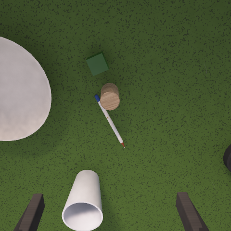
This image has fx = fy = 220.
### Say how far the pen seen at (109, 121) is from the cube seen at (97, 63). No need to be exact. Write numbers in words.
twelve centimetres

### Is the pen seen at (109, 121) or the cube seen at (97, 63) the nearer one?
the cube

### Give me the direct distance from the cylinder seen at (109, 96) to the cup seen at (83, 211). No need to be exact. Write numbers in words.
twenty-six centimetres

### please estimate depth for the cylinder seen at (109, 96)
No need to be exact. Write numbers in words.
thirty-seven centimetres

### I need to know: is the point at (74, 163) nearer the camera than the point at (69, 83) is?
nope

